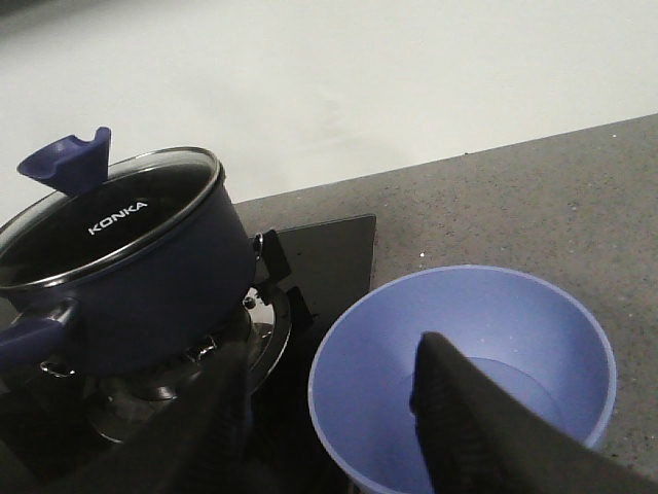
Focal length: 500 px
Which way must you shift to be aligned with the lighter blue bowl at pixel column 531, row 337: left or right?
For the lighter blue bowl at pixel column 531, row 337, it's right.
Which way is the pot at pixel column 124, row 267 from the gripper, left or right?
Pretty sure it's left.
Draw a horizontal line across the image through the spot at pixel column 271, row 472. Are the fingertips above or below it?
The fingertips appear above the spot at pixel column 271, row 472 in the image.
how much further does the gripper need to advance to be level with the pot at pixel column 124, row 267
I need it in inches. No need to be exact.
Around 7 in to go.
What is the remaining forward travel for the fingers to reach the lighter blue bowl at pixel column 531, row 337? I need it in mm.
The lighter blue bowl at pixel column 531, row 337 is 159 mm ahead.
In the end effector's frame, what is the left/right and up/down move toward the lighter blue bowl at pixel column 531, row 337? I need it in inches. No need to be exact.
The alignment correction needed for the lighter blue bowl at pixel column 531, row 337 in the gripper's own frame is 5 in to the right and 4 in down.
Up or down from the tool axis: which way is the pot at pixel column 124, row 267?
In the gripper frame, pointing straight at the pot at pixel column 124, row 267 requires the gripper to move down.
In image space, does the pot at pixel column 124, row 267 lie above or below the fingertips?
The pot at pixel column 124, row 267 appears above the fingertips in the image.
